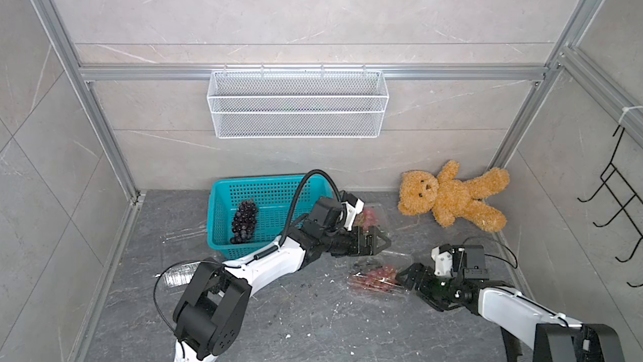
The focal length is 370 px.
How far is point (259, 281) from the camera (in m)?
0.604
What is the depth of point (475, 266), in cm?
74.3
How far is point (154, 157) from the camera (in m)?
1.160
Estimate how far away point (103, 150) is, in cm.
109.3
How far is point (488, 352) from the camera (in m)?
0.895
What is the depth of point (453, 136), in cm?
110.4
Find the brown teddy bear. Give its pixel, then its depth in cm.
(445, 194), 112.7 cm
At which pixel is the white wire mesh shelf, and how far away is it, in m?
(241, 109), 0.900 m
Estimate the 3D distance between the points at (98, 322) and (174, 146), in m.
0.542
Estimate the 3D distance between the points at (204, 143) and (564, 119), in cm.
97.3
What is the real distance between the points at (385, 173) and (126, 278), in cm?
85.1
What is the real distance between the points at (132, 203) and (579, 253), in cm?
130.3
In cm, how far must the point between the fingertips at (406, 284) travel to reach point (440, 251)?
12.3
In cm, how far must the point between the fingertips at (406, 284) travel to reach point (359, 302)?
13.2
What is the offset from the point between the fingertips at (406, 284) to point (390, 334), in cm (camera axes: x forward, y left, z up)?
-1.9, 4.7, -12.3
